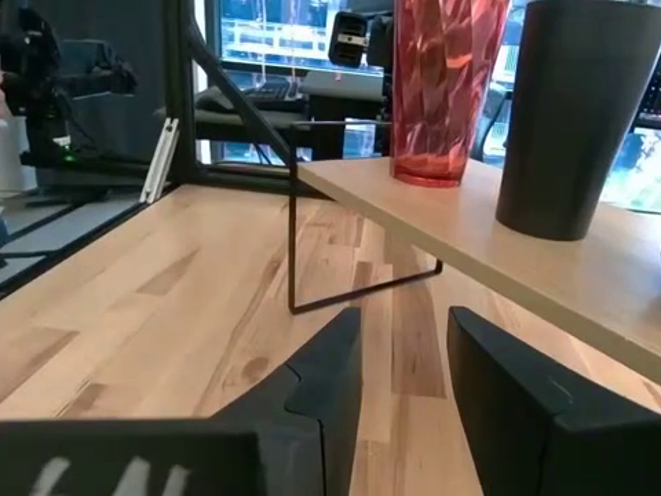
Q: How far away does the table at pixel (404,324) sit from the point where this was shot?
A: ~43.8 centimeters
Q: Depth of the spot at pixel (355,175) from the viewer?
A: ~36.1 centimeters
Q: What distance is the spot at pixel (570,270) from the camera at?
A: ~22.6 centimeters
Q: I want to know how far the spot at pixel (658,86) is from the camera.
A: ~207.8 centimeters
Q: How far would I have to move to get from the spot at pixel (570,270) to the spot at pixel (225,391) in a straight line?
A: ~25.2 centimeters
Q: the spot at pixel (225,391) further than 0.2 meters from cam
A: yep
